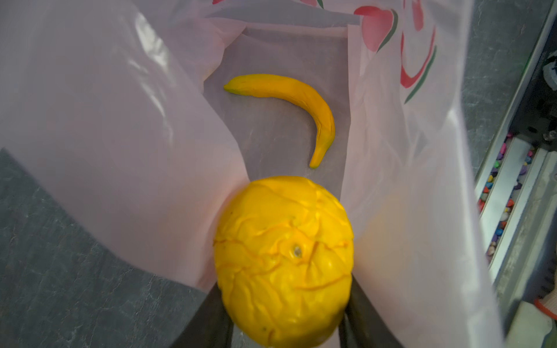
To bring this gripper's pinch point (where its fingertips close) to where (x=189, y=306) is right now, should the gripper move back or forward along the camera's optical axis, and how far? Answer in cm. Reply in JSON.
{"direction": "forward", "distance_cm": 18.1}

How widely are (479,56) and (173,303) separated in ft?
1.80

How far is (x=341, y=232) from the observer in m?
0.07

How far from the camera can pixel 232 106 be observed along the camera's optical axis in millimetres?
314

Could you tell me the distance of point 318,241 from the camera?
69mm

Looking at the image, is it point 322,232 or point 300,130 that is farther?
point 300,130

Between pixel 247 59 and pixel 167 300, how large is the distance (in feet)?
1.20

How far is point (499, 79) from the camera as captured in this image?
271 mm

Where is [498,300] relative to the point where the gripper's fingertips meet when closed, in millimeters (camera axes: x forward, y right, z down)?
(137, 258, 93)

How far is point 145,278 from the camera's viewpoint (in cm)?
28.9

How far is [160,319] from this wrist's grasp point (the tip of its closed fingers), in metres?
0.29

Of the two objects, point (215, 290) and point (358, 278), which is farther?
point (358, 278)

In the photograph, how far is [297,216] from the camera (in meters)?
0.07

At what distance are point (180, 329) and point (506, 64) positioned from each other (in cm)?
57.3

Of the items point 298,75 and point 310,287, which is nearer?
point 310,287

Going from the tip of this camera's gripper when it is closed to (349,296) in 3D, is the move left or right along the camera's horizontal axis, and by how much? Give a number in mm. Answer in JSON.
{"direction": "right", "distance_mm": 27}

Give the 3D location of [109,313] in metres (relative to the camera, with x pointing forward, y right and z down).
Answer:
(0.288, -0.255, 0.196)

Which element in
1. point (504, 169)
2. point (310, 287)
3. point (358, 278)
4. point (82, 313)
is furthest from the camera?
point (82, 313)

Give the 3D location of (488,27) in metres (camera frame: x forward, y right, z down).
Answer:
(0.285, 0.302, -0.197)

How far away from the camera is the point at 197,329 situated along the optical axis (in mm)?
61

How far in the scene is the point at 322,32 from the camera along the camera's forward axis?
1.031 ft

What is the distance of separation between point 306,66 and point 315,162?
0.15m

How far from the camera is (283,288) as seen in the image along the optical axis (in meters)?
0.06

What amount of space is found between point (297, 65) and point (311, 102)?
3.24 inches

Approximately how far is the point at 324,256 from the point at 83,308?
42.1 centimetres

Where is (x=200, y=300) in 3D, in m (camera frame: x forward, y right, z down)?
(0.275, -0.115, 0.170)

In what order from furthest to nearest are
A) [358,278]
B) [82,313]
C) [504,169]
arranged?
[82,313] → [504,169] → [358,278]
